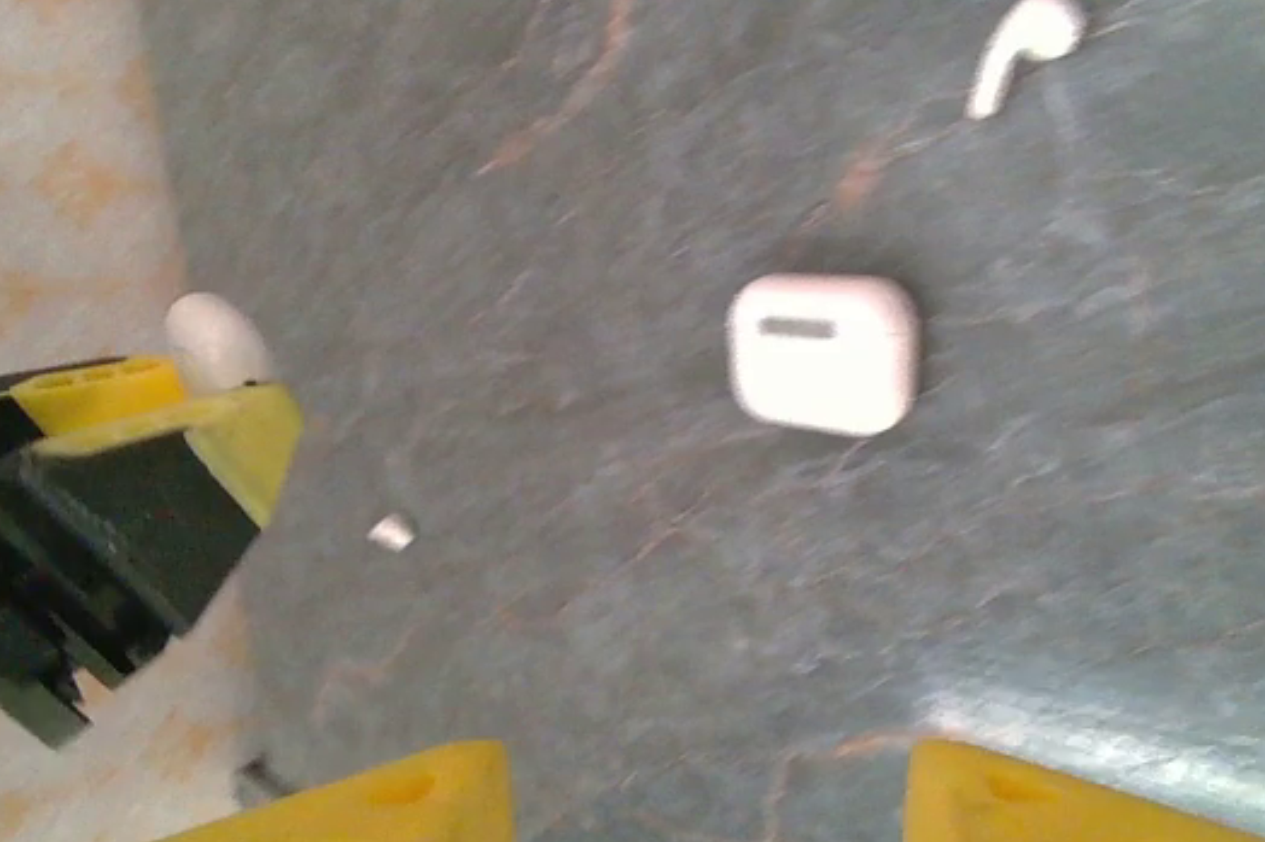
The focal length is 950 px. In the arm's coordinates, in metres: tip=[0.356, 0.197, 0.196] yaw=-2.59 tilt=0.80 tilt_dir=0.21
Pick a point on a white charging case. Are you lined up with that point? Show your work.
White charging case: pixel (822, 346)
Going straight down, the gripper lands at: (1237, 467)
Gap right in the picture ≈ -0.104 m
Gap up in the picture ≈ 0.022 m
Picture right, in the arm's axes = (cos(yaw), sin(yaw)) = (cos(-2.59), sin(-2.59)) = (-0.852, -0.524)
Picture up, in the arm's axes = (-sin(yaw), cos(yaw)) = (0.524, -0.852)
Move = gap right × picture right + gap up × picture up = -0.104 × (-0.852, -0.524) + 0.022 × (0.524, -0.852) = (0.100, 0.036) m
Target = tip + move = (0.356, 0.197) + (0.100, 0.036) = (0.456, 0.233) m
Length of the move = √(0.100² + 0.036²) = 0.106 m
Lined up (within 0.02 m)? 0.106 ≥ 0.02, so no
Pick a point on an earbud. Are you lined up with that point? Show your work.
Earbud: pixel (1041, 27)
Going straight down, the gripper lands at: (1237, 467)
Gap right in the picture ≈ -0.049 m
Gap up in the picture ≈ 0.101 m
Picture right, in the arm's axes = (cos(yaw), sin(yaw)) = (cos(-2.59), sin(-2.59)) = (-0.852, -0.524)
Picture up, in the arm's axes = (-sin(yaw), cos(yaw)) = (0.524, -0.852)
Move = gap right × picture right + gap up × picture up = -0.049 × (-0.852, -0.524) + 0.101 × (0.524, -0.852) = (0.095, -0.060) m
Target = tip + move = (0.356, 0.197) + (0.095, -0.060) = (0.451, 0.137) m
Length of the move = √(0.095² + (-0.060)²) = 0.112 m
Lined up (within 0.02 m)? 0.112 ≥ 0.02, so no
